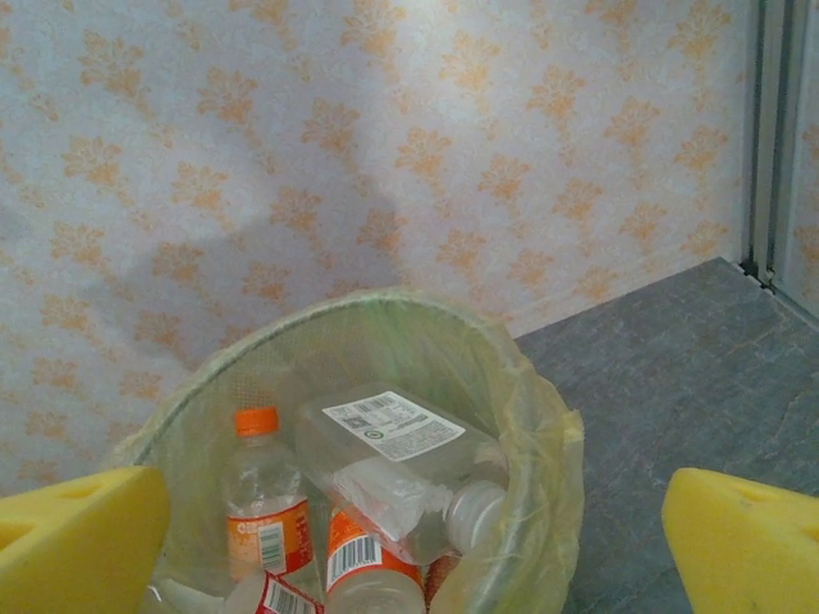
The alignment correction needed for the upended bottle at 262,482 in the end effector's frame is 4.2 inches left and 7.7 inches down.
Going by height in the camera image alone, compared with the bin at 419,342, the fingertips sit lower.
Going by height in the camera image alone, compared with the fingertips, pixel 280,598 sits lower.
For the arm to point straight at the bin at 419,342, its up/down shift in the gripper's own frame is 4.2 inches down.
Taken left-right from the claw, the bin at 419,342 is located 0.1 inches right.
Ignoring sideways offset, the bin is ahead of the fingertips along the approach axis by 9.3 inches.
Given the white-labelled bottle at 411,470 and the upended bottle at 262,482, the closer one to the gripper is the white-labelled bottle.
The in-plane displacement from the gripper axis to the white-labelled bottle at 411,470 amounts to 0.1 inches left and 5.3 inches down.
